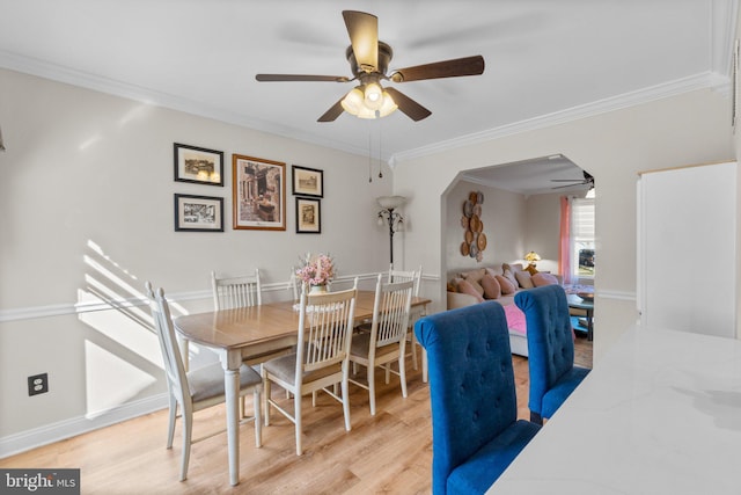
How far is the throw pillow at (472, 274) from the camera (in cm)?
510.2
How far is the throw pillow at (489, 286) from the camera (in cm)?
496.1
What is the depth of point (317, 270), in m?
2.535
